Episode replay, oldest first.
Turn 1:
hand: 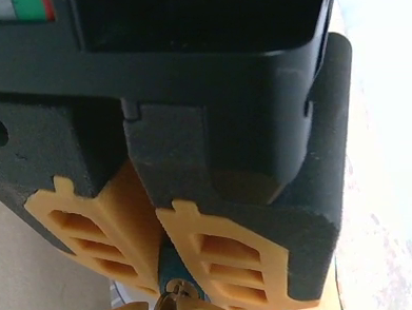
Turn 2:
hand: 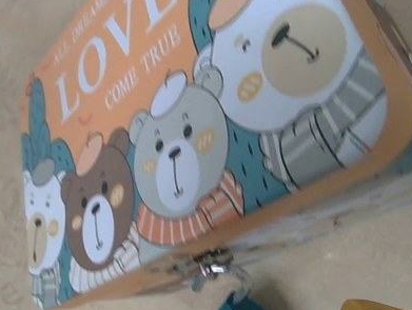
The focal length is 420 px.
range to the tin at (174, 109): 137 mm.
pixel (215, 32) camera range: 129 mm.
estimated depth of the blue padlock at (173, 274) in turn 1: 93 mm.
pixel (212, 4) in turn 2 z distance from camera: 132 mm.
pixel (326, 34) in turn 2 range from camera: 103 mm.
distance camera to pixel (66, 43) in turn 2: 199 mm.
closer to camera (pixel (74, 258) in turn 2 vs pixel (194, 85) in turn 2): Pixel (194, 85) in turn 2.
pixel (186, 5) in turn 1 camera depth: 46 mm.
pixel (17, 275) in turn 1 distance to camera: 177 mm.
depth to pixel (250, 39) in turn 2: 119 mm.
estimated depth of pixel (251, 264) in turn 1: 70 mm.
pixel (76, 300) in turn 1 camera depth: 195 mm.
